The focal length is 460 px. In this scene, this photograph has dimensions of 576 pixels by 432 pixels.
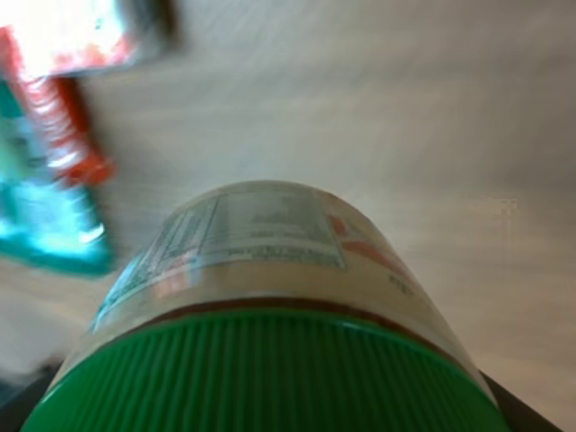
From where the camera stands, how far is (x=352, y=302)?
0.065 metres

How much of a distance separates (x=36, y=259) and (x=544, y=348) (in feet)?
1.097

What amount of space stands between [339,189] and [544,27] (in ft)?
0.334

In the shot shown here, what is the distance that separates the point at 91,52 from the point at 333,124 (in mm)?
115

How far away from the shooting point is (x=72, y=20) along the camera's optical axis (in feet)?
0.645

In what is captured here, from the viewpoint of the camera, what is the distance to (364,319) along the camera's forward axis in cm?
6.3

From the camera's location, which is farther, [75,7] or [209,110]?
[209,110]

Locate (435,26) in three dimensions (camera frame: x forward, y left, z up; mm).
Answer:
(165, -53, 68)

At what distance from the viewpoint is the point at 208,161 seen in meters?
0.242

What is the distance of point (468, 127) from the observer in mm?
178

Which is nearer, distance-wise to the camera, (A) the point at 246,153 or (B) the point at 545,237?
(B) the point at 545,237

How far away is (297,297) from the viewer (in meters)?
0.063

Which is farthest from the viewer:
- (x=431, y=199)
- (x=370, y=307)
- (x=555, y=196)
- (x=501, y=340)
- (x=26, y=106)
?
(x=26, y=106)

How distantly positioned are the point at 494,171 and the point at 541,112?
0.091ft

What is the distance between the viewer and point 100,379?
0.186 ft

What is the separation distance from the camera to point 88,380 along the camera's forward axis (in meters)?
0.058

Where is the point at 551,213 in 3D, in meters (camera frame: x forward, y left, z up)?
(0.182, -0.103, 0.001)

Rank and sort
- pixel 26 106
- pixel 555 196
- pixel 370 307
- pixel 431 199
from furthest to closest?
pixel 26 106 > pixel 431 199 > pixel 555 196 > pixel 370 307

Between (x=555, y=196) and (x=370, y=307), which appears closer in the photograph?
(x=370, y=307)

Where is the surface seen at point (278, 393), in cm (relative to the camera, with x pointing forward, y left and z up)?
(5.2, 0.1, -2.0)

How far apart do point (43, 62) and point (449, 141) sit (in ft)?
0.638

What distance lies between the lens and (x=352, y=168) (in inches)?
8.19
